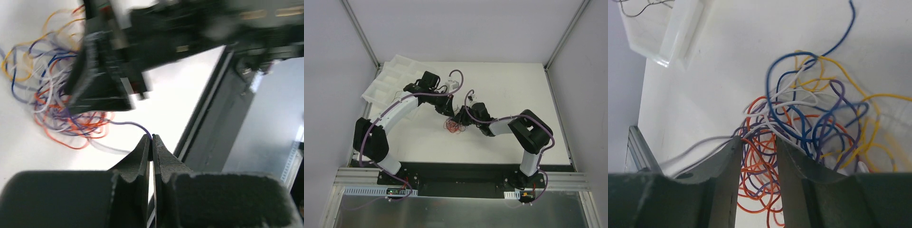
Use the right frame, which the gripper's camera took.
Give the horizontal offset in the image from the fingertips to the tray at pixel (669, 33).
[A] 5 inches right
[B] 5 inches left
B
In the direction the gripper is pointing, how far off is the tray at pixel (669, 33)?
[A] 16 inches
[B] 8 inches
B
